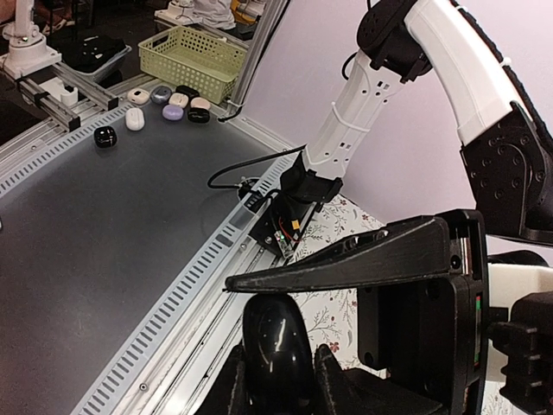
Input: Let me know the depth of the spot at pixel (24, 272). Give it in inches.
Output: approximately 12 in
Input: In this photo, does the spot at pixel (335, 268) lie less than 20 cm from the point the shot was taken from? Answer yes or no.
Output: yes
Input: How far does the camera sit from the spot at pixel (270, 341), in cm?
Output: approximately 8 cm
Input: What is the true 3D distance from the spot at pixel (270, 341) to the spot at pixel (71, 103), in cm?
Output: approximately 72 cm
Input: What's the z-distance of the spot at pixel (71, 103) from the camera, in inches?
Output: approximately 21 in
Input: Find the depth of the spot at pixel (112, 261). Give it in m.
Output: approximately 0.38 m
